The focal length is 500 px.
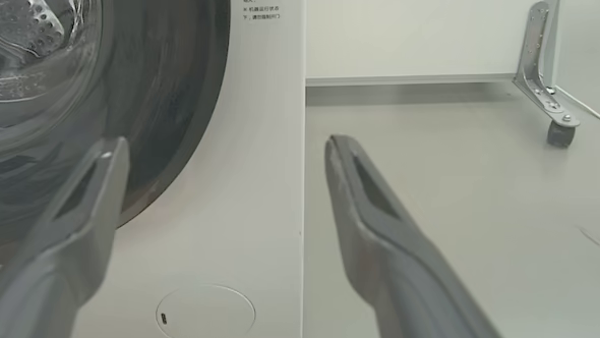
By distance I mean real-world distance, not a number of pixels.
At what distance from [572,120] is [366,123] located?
408 millimetres

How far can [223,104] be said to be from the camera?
0.438 metres

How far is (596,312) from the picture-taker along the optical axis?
2.322 ft

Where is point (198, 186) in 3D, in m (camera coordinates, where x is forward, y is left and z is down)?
(0.485, 0.099, 0.017)

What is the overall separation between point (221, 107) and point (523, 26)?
89.7 cm

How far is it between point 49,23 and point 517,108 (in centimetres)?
107.9

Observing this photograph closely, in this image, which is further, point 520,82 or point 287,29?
point 520,82

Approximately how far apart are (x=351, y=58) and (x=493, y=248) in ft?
1.681

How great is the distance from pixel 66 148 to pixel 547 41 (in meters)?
1.062

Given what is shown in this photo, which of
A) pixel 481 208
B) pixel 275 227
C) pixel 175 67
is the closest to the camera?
pixel 175 67

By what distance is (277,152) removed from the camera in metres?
0.475

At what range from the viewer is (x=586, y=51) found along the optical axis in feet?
4.787

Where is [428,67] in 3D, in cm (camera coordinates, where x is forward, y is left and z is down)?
(114.3, -28.6, -22.9)

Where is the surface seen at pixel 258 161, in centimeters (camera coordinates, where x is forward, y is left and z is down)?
(47.7, 4.0, -0.8)

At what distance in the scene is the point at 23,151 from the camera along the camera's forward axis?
1.394 feet

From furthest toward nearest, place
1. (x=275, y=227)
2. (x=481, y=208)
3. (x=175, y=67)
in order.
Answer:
(x=481, y=208)
(x=275, y=227)
(x=175, y=67)

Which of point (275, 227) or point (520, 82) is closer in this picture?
point (275, 227)

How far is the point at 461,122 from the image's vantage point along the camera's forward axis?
117.0 cm

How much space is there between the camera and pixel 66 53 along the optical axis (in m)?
0.405

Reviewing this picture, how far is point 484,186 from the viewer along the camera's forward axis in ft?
3.123

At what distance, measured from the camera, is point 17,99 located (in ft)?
1.387

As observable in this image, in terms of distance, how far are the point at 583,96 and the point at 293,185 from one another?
3.296ft

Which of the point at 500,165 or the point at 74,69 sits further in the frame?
the point at 500,165
